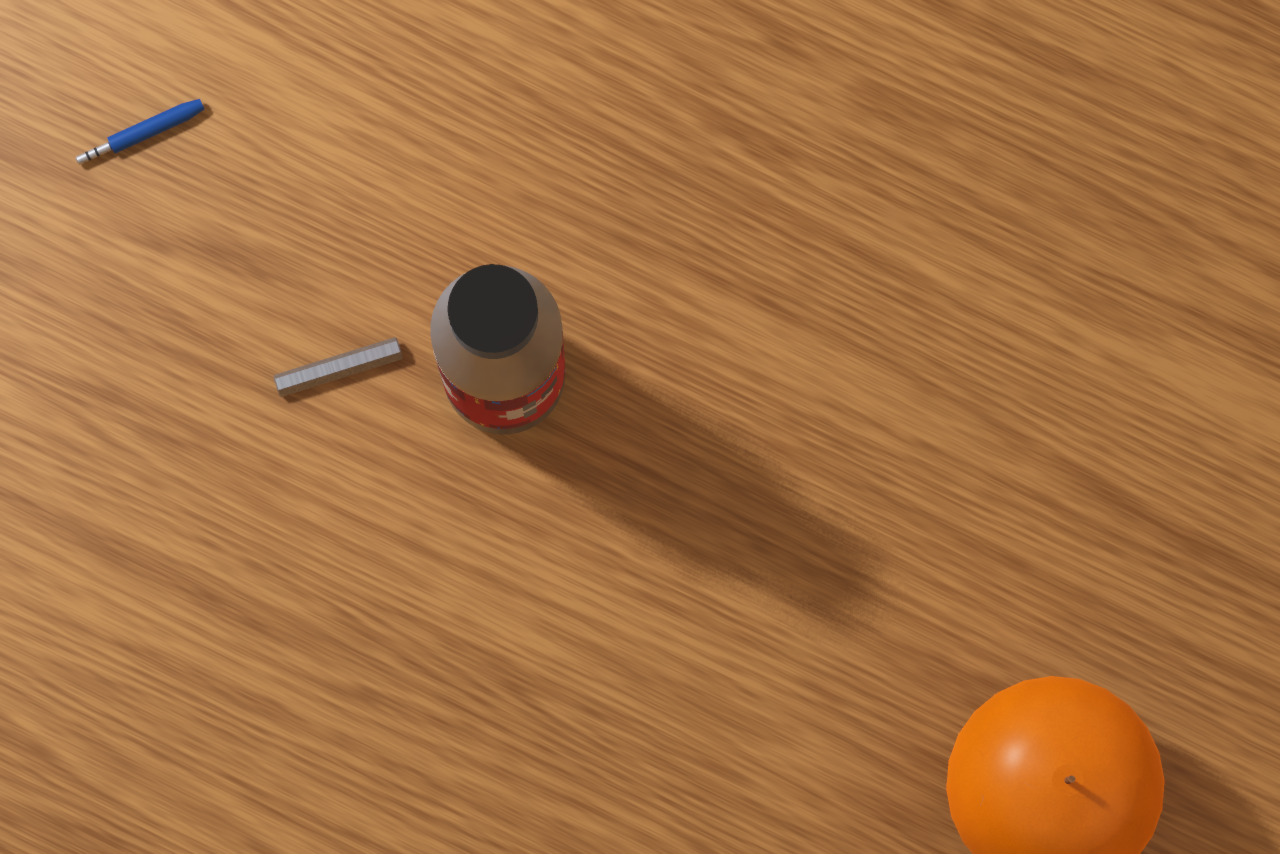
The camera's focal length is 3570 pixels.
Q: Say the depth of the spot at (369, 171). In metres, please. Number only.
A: 1.34
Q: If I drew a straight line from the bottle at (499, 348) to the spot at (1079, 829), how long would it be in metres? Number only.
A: 0.26
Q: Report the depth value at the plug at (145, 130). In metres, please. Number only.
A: 1.33
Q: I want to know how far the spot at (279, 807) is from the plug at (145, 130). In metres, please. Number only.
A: 0.26
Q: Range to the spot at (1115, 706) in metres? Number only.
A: 1.26
